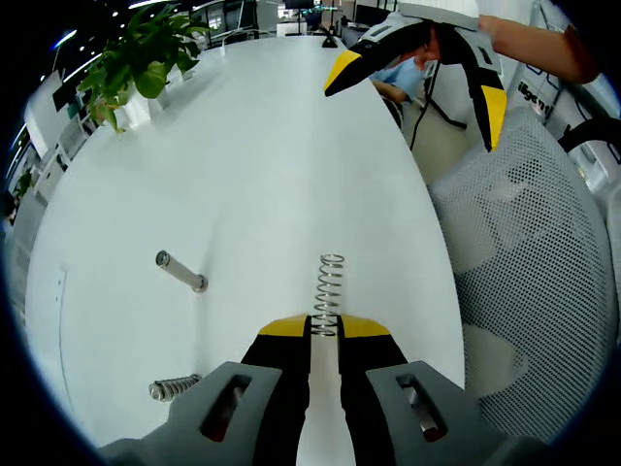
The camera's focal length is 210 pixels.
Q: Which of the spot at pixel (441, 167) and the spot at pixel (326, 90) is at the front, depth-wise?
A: the spot at pixel (326, 90)
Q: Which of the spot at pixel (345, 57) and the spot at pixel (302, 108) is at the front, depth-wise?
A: the spot at pixel (345, 57)
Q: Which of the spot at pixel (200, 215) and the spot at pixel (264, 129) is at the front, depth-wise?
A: the spot at pixel (200, 215)
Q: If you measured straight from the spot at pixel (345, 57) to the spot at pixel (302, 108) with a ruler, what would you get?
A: 0.190 m
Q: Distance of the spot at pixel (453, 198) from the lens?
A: 0.195 m
